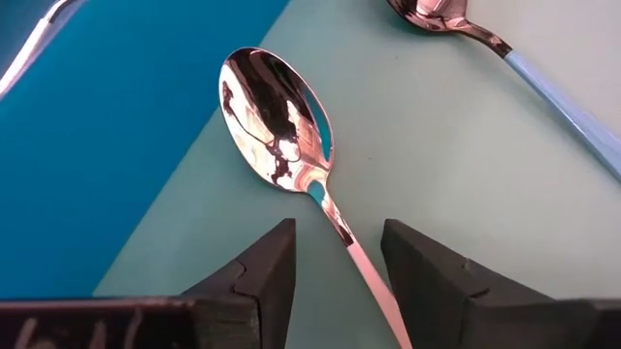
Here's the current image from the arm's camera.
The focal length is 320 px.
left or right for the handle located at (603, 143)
Easy: right.

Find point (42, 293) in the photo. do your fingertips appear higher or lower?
In the photo, the fingertips appear higher than point (42, 293).

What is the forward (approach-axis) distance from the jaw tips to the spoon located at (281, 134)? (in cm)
Approximately 0.8 cm.

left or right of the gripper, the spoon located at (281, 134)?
My answer: left.

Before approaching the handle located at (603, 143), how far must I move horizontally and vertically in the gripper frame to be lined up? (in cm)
Go 8.8 cm to the right and 3.0 cm up.

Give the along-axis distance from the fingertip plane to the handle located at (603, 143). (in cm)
0.7 cm or so.

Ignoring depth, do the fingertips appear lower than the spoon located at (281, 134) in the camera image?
Yes.

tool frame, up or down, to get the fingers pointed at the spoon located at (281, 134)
To aim directly at the spoon located at (281, 134), the end effector must shift, in its own frame, up.

